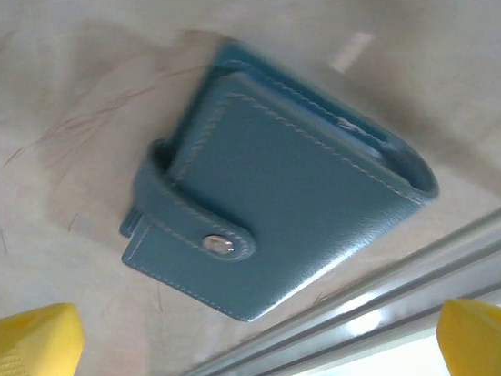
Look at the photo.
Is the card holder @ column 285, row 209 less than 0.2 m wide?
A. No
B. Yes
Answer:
B. Yes
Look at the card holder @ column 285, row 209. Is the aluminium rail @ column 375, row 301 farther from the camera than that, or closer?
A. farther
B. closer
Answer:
A. farther
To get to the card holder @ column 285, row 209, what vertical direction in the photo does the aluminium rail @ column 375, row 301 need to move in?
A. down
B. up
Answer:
B. up
